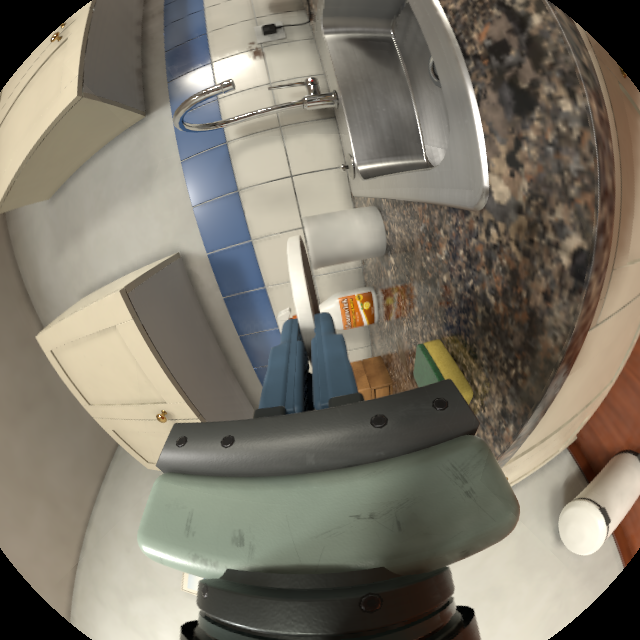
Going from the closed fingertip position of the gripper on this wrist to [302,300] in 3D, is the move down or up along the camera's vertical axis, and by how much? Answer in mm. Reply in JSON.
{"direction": "up", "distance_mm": 21}

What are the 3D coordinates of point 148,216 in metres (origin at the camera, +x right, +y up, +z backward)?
(-0.534, 0.322, -0.552)

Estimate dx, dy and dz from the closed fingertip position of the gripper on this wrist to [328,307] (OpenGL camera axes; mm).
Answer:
(27, 41, -449)

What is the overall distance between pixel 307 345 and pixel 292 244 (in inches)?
2.63

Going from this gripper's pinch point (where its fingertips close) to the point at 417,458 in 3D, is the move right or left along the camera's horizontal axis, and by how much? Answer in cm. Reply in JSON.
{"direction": "right", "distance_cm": 2.8}

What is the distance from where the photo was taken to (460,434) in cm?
4.8

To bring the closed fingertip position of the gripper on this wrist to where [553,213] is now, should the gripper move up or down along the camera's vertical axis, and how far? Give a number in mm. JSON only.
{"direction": "up", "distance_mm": 68}

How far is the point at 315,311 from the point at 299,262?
0.361 ft

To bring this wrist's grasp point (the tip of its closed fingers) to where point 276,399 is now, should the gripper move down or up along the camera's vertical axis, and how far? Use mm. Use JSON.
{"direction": "down", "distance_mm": 21}

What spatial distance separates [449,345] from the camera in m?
0.25

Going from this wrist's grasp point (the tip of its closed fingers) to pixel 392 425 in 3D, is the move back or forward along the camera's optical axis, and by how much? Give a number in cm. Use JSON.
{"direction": "back", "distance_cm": 9.8}

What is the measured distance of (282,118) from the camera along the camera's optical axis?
46.1 centimetres

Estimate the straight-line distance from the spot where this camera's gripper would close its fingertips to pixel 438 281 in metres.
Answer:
0.18

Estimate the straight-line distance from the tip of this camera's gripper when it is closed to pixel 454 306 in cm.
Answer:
16.6

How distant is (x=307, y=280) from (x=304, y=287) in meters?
0.11

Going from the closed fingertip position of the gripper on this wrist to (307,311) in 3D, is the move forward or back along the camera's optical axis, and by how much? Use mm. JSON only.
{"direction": "back", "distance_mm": 18}

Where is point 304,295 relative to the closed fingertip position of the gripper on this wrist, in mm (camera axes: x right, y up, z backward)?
(-3, 23, 19)

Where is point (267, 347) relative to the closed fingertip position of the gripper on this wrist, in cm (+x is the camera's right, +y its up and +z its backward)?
(-17.9, -8.7, -66.2)

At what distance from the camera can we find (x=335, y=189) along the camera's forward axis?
575 millimetres

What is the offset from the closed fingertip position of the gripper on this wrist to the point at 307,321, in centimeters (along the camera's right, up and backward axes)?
(-0.1, 0.9, 1.7)
